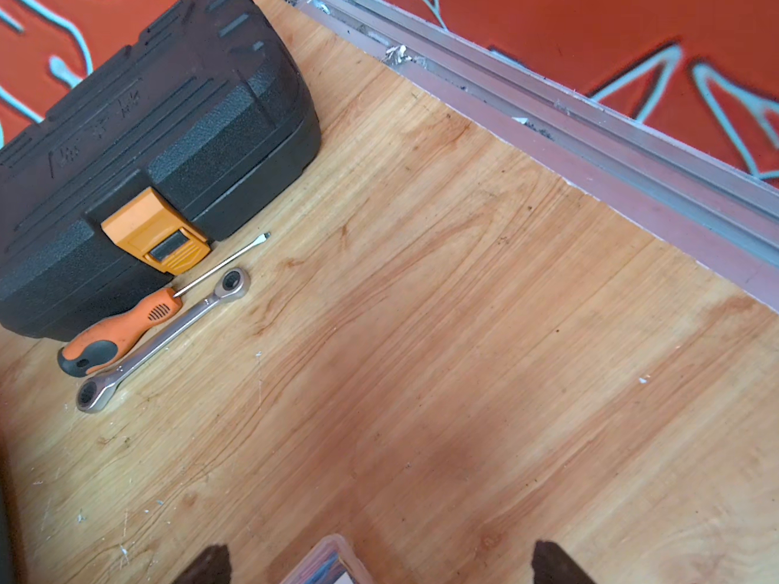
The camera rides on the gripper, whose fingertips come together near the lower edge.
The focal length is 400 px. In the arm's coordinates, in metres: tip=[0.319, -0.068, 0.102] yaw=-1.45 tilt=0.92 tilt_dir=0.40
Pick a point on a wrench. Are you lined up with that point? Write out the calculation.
Wrench: at (160, 340)
Spot straight below the gripper: (453, 548)
Offset right in the picture ≈ -0.185 m
Offset up in the picture ≈ 0.110 m
Picture right, in the arm's axes = (cos(yaw), sin(yaw)) = (cos(-1.45), sin(-1.45)) = (0.121, -0.993)
Picture up, in the arm's axes = (-sin(yaw), cos(yaw)) = (0.993, 0.121)
Move = offset right × picture right + offset up × picture up = -0.185 × (0.121, -0.993) + 0.110 × (0.993, 0.121) = (0.087, 0.197) m
Goal = tip + move = (0.319, -0.068) + (0.087, 0.197) = (0.406, 0.129) m
Distance to move = √(0.087² + 0.197²) = 0.215 m
Lined up (within 0.02 m)? 0.215 ≥ 0.02, so no
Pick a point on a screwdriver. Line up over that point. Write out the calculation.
Screwdriver: at (122, 335)
Spot straight below the gripper: (453, 548)
Offset right in the picture ≈ -0.204 m
Offset up in the picture ≈ 0.111 m
Picture right, in the arm's axes = (cos(yaw), sin(yaw)) = (cos(-1.45), sin(-1.45)) = (0.121, -0.993)
Picture up, in the arm's axes = (-sin(yaw), cos(yaw)) = (0.993, 0.121)
Move = offset right × picture right + offset up × picture up = -0.204 × (0.121, -0.993) + 0.111 × (0.993, 0.121) = (0.086, 0.216) m
Goal = tip + move = (0.319, -0.068) + (0.086, 0.216) = (0.405, 0.148) m
Distance to move = √(0.086² + 0.216²) = 0.232 m
Lined up before moving (within 0.02 m)? 0.232 ≥ 0.02, so no
